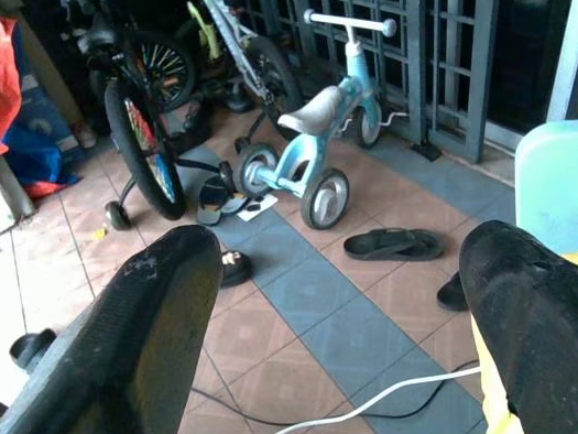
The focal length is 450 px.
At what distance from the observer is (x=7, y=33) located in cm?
145.2

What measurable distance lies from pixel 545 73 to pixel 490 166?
0.886 feet

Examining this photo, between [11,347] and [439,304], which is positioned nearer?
[439,304]

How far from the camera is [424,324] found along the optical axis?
0.945 m

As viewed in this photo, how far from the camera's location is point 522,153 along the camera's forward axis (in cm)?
38.4

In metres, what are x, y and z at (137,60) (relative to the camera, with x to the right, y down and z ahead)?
(-0.442, -0.460, 1.346)

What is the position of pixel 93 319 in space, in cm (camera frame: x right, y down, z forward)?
(-2.8, 1.5, 6.5)

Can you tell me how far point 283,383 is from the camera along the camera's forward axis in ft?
3.106

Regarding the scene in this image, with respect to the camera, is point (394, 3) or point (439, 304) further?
point (394, 3)

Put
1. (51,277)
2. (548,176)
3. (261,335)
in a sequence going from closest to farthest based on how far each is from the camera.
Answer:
(548,176)
(261,335)
(51,277)

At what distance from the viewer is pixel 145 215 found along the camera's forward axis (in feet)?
4.615

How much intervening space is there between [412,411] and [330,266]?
0.399 metres

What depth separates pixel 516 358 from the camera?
0.249 ft

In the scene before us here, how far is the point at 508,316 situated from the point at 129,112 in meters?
1.313

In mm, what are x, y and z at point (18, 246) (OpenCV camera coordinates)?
(-845, 91, 1454)

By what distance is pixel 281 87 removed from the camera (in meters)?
1.372

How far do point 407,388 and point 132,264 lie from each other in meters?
0.893

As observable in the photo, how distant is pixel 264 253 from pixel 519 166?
87.4cm

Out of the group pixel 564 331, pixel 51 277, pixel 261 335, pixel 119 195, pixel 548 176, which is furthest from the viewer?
pixel 119 195

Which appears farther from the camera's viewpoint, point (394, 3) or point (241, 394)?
point (394, 3)

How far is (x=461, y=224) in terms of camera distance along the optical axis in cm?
110.6

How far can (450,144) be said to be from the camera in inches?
50.00

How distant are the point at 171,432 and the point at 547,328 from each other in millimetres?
63
